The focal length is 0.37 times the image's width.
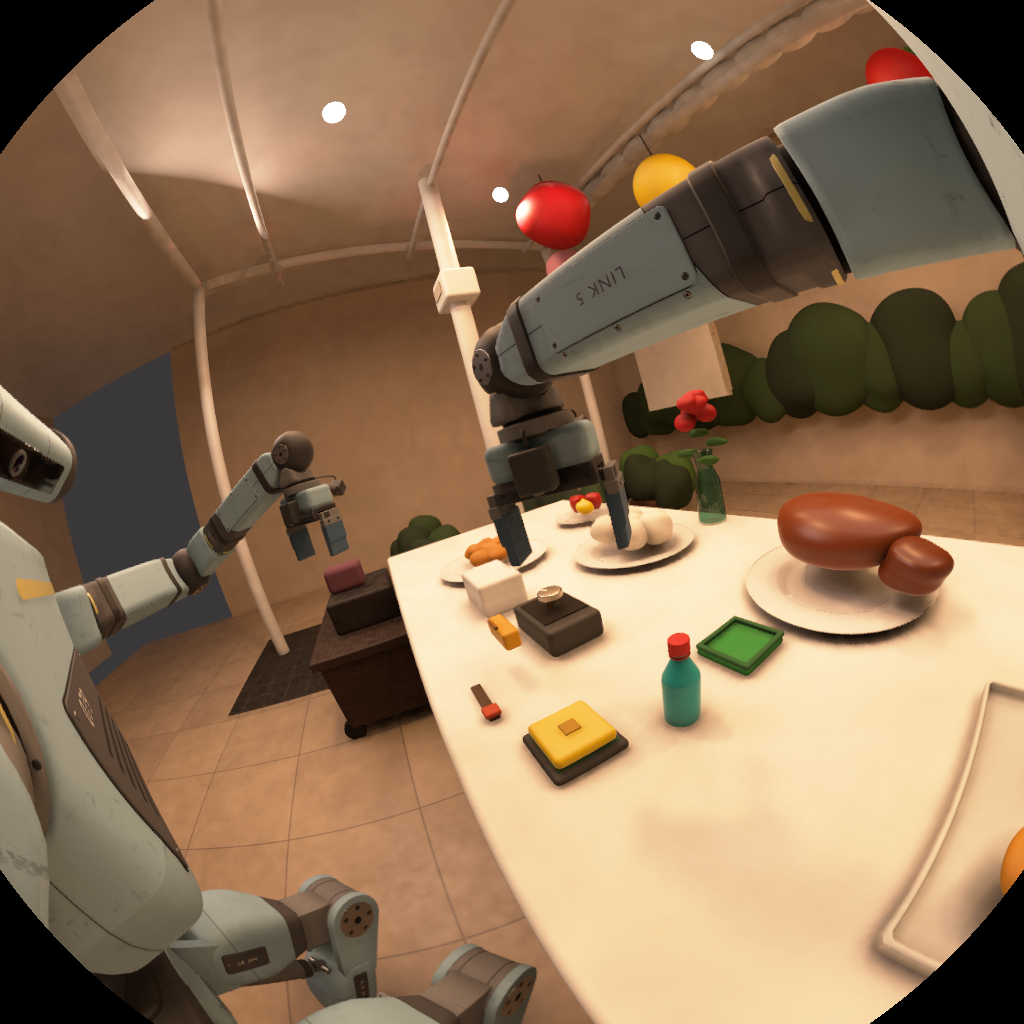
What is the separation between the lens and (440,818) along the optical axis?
1.035 m

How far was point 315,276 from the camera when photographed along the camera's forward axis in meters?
3.865

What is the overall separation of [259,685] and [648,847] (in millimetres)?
3044

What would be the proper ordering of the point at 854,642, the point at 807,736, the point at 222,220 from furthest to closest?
the point at 222,220, the point at 854,642, the point at 807,736

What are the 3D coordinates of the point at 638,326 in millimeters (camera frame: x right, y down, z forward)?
(68, -100, 178)

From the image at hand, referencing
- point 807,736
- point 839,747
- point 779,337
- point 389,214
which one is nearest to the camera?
point 839,747

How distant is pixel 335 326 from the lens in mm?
4599

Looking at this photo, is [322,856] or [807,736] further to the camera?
[322,856]

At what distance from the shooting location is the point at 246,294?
11.448 feet

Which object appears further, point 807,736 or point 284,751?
point 284,751

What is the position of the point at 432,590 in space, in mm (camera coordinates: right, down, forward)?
(-268, 264, 1231)

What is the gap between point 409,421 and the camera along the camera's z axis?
202.18 inches

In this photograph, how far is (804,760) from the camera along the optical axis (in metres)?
0.264

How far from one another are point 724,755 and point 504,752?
0.292 meters

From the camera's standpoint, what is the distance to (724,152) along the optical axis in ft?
8.056

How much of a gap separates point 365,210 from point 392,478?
3497 millimetres

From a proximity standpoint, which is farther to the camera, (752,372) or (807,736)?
(752,372)

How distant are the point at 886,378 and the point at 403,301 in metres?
6.111

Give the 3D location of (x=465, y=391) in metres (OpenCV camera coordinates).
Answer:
(-0.695, -1.800, 5.402)

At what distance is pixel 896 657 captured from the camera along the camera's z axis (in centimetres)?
30.9

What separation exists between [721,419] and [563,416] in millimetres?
4784

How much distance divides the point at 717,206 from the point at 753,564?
0.808m

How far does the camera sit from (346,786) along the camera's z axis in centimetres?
123.1
